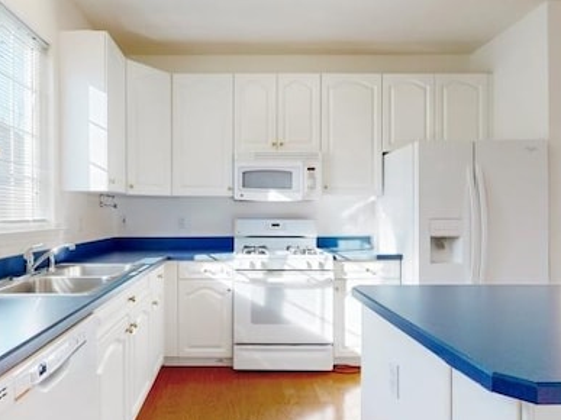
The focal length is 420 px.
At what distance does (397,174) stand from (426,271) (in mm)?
751

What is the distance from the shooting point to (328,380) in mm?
3011

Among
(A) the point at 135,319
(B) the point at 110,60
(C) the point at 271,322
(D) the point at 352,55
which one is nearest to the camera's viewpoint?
(A) the point at 135,319

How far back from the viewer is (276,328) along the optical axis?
122 inches

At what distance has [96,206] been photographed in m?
3.05

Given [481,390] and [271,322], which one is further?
[271,322]

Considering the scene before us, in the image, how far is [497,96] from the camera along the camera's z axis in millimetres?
3519

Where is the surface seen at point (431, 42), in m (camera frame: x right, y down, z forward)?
(1.21, -1.37, 3.59)

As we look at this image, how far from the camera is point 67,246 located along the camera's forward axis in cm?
236

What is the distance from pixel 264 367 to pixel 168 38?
2648mm

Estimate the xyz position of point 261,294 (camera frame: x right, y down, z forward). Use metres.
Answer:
(-0.15, 0.63, 3.10)

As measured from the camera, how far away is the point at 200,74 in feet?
10.9

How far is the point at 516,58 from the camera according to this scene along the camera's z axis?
3.32 metres

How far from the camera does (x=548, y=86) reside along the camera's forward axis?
300 cm

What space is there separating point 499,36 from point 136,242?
11.1 ft

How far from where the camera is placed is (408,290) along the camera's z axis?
173cm

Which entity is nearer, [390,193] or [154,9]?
[154,9]

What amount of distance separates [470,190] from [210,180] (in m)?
1.86

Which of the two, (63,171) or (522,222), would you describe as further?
(522,222)

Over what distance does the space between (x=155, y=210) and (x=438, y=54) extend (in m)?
2.84

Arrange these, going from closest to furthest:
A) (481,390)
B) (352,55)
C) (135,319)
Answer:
(481,390), (135,319), (352,55)

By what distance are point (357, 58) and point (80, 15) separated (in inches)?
89.3

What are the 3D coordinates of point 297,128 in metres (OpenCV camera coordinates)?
(0.13, -0.66, 3.44)
